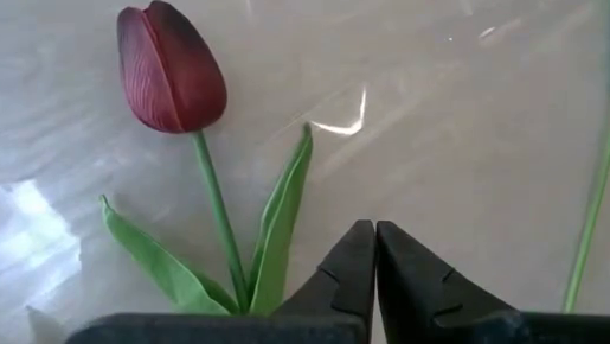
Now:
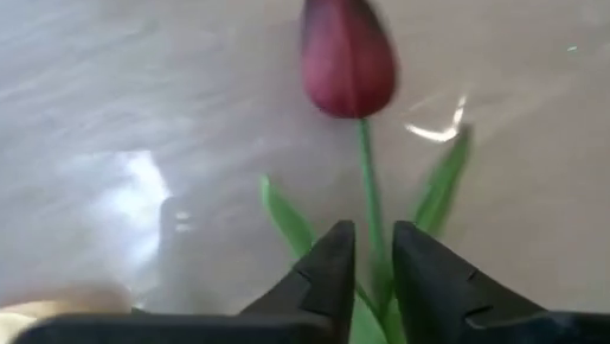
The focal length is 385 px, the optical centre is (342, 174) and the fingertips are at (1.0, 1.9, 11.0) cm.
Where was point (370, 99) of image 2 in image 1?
[196, 113]
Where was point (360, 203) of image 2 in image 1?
[208, 215]
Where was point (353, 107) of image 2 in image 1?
[179, 122]
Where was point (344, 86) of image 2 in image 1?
[167, 103]
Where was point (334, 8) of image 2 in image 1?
[146, 28]
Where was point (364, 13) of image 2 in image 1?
[178, 30]
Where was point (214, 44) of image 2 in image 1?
[35, 67]
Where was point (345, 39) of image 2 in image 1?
[159, 58]
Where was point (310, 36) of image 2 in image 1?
[127, 56]
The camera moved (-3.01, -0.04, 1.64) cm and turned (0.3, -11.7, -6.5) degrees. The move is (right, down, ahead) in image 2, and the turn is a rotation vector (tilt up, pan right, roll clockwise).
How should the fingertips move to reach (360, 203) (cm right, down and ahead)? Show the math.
In image 1: (208, 215)
Lens distortion: small
Without the rotation = (208, 215) rotated by (-0.3, 11.7, 6.5) degrees = (288, 205)
Shift in x = 288 - 360 = -72 px
Pixels from centre = 288 - 342 = -54 px
Depth = (focal length * move right - pixels from centre * move ahead) / shift = (385 * (-3.01) - (-54) * 1.64) / (-72) = (-1158.85 - (-88.56)) / (-72) = -1070.29 / (-72) = 14.9 cm
Right of the camera = (x - centre x) * depth / focal length = (360 - 342) * 14.9 / 385 = 0.7 cm
Down from the camera = (y - centre y) * depth / focal length = (203 - 174) * 14.9 / 385 = 1.1 cm
Offset = (right, down, depth) - fingertips = (0.7, 1.1, 14.9) - (1.0, 1.9, 11.0) = (-0.3, -0.8, 3.9) cm
Between the fingers? no
